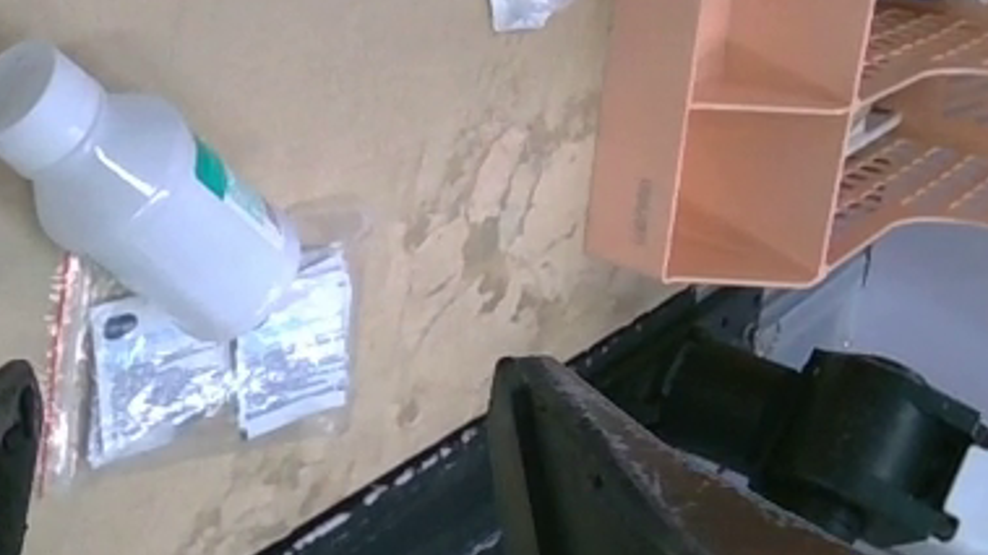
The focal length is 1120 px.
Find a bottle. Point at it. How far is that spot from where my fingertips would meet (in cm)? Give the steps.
Where the fingertips would meet: at (286, 380), depth ≈ 14.8 cm
Bottle: at (147, 207), depth ≈ 27.9 cm
Forward = object depth − fingertip depth = 27.9 − 14.8 = 13.1 cm
Right of the fingertips ≈ -4.1 cm
Down from the fingertips ≈ -2.1 cm
Distance = √(forward² + right² + down²) = √(13.1² + (-4.1)² + (-2.1)²) = 13.9 cm
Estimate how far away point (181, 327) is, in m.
0.324
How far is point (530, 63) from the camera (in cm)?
45.8
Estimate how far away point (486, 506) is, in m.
0.520
